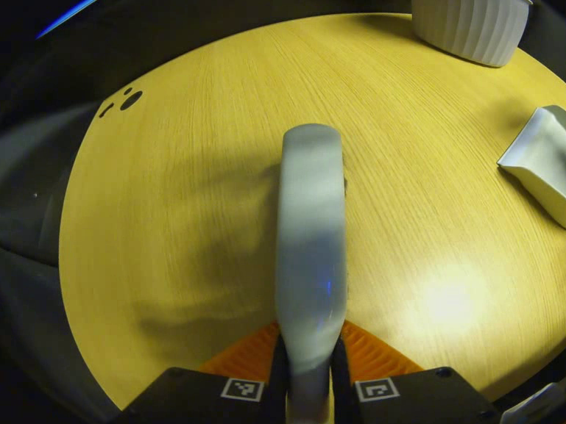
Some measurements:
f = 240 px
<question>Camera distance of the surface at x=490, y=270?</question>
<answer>12.8 centimetres</answer>
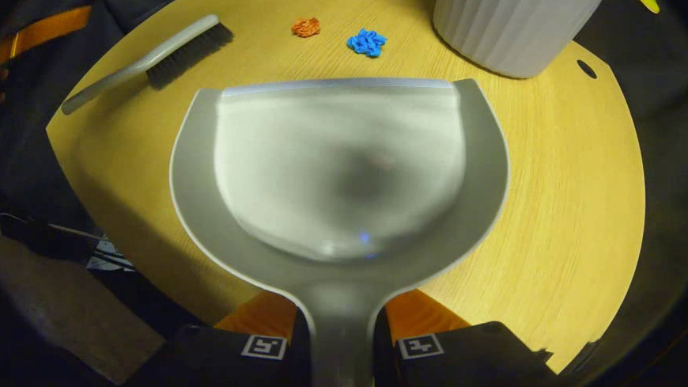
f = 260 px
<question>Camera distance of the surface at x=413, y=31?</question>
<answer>26.6 centimetres</answer>
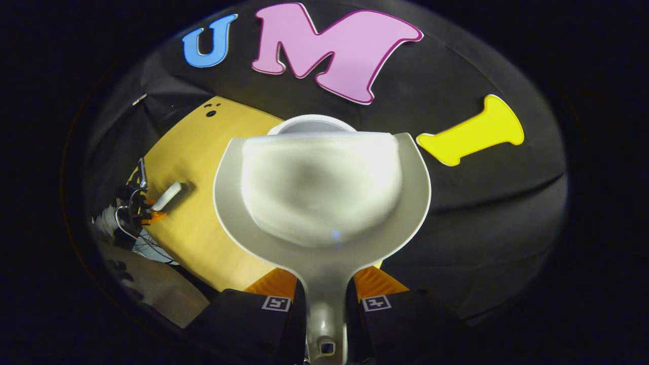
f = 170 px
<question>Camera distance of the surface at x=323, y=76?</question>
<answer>29.5 centimetres</answer>
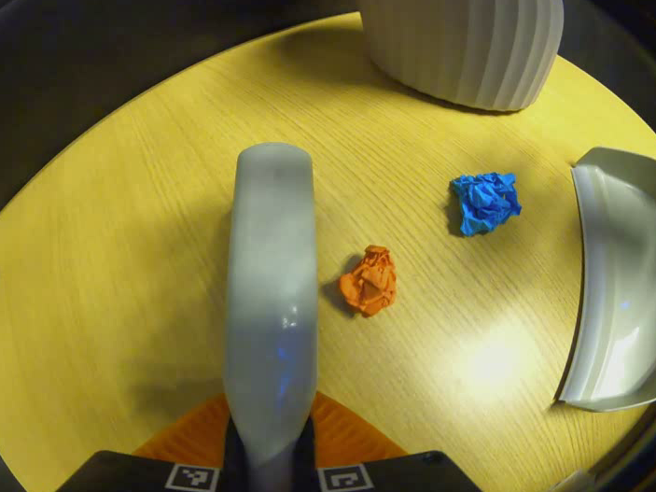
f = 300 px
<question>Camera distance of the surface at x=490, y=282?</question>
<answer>16.4 centimetres</answer>
